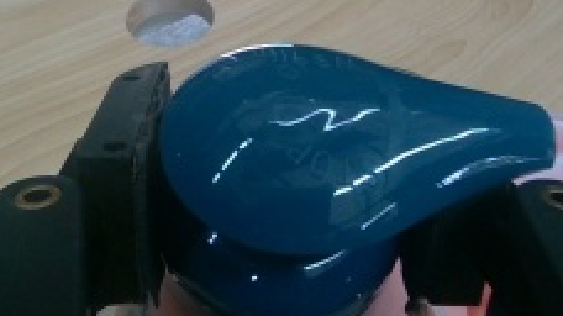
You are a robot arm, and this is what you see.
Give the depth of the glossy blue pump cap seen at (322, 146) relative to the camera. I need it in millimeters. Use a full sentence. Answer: From the viewpoint of this photo, the glossy blue pump cap seen at (322, 146) is 75 mm away.
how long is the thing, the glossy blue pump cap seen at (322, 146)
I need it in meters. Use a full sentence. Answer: From one end to the other, the glossy blue pump cap seen at (322, 146) is roughly 0.056 m.
